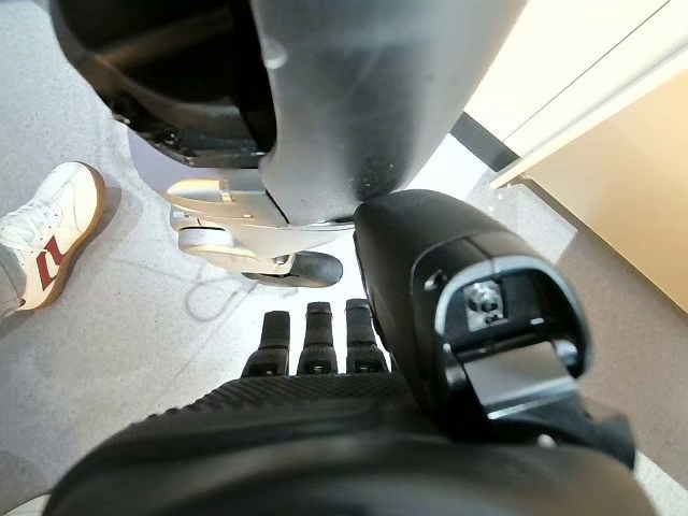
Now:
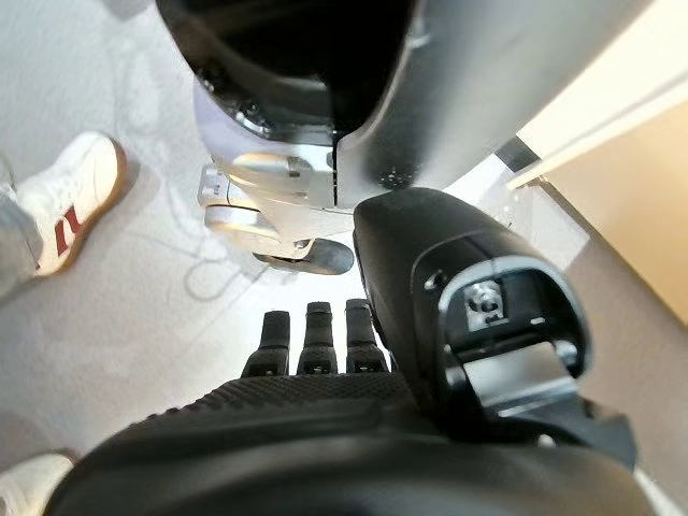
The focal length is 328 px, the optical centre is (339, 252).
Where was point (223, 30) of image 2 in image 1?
[123, 65]
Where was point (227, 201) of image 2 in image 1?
[198, 223]
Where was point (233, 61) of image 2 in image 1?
[143, 91]
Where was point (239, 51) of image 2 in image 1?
[145, 81]
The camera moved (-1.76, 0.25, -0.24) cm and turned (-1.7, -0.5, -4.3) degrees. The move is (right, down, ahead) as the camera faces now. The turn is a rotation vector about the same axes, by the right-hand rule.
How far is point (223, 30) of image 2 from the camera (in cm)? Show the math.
Match in image 1: (123, 65)
Lens distortion: small
Corrected for the turn = (123, 65) rotated by (1.7, 0.5, 4.3) degrees = (138, 37)
Parallax in x = 138 - 223 = -85 px
Pixels from centre = 138 - 339 = -201 px
Depth = (focal length * move right - pixels from centre * move ahead) / parallax = (328 * (-1.76) - (-201) * (-0.24)) / (-85) = (-577.28 - 48.24) / (-85) = -625.52 / (-85) = 7.4 cm
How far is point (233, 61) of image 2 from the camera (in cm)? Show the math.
Match in image 1: (143, 91)
Lens distortion: small
Corrected for the turn = (143, 91) rotated by (1.7, 0.5, 4.3) degrees = (157, 65)
Parallax in x = 157 - 233 = -76 px
Pixels from centre = 157 - 339 = -182 px
Depth = (focal length * move right - pixels from centre * move ahead) / parallax = (328 * (-1.76) - (-182) * (-0.24)) / (-76) = (-577.28 - 43.68) / (-76) = -620.96 / (-76) = 8.2 cm
